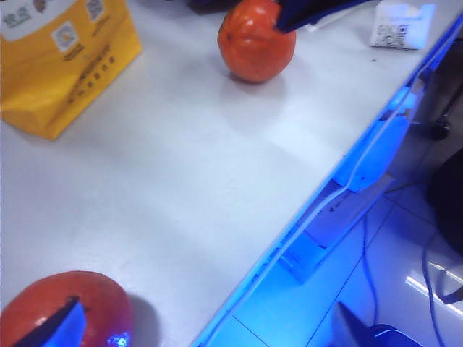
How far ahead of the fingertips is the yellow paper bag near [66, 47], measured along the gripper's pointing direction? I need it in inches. 8.9 in
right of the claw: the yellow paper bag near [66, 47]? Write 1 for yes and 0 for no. 0
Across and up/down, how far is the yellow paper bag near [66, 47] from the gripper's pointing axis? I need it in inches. left 5.3 in and up 1.5 in
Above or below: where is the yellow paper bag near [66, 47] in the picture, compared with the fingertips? above
